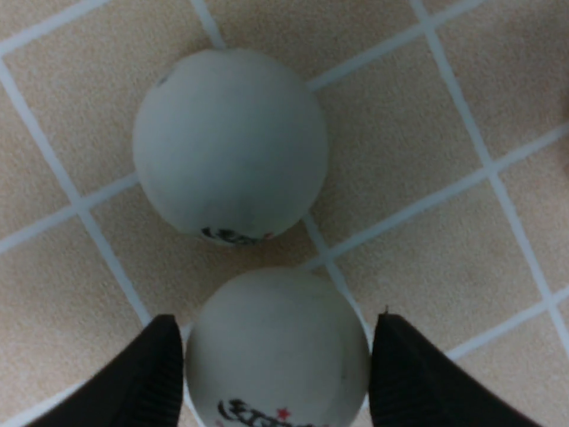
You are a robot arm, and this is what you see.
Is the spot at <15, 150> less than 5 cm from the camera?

No.

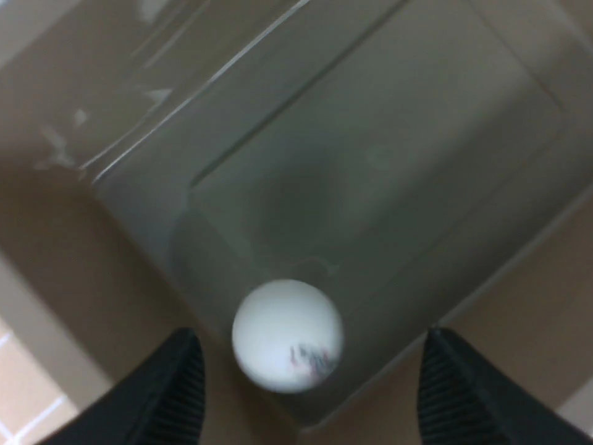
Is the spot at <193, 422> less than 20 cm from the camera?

Yes.

